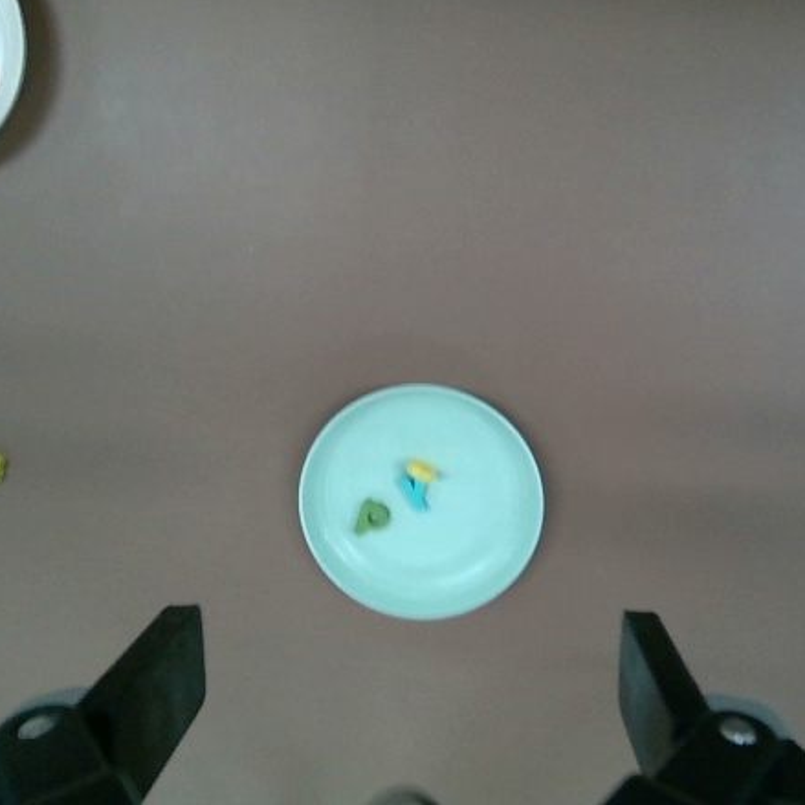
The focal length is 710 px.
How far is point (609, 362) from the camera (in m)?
0.573
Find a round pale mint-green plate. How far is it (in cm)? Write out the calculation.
Pixel: (437, 562)
Endpoints: (299, 502), (543, 502)
Span in the image = 543 - 299 = 244 px
Actual span: about 19.8 cm
Depth = focal length * actual span / span in the image = 710 * 19.8 / 244 = 57.6 cm
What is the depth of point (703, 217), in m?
0.551
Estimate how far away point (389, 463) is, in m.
0.587
